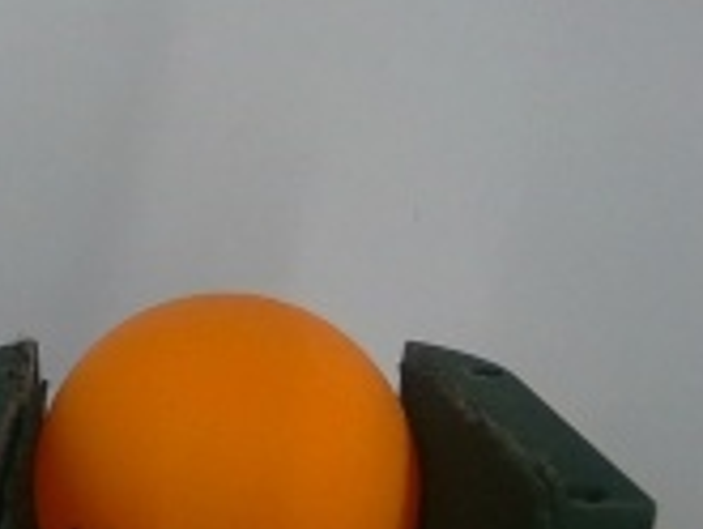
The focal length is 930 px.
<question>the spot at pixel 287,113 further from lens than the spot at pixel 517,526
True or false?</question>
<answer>true</answer>
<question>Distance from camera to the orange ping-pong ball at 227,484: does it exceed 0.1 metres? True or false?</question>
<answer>false</answer>
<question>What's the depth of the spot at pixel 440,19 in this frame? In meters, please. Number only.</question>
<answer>0.288</answer>
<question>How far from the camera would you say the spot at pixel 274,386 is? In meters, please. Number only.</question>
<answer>0.078</answer>
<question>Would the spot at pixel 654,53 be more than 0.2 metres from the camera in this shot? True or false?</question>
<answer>true</answer>
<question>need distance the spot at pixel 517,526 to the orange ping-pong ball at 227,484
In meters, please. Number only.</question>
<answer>0.022</answer>
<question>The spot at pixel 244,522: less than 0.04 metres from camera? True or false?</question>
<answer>false</answer>
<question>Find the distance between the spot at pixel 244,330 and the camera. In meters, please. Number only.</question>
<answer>0.084</answer>
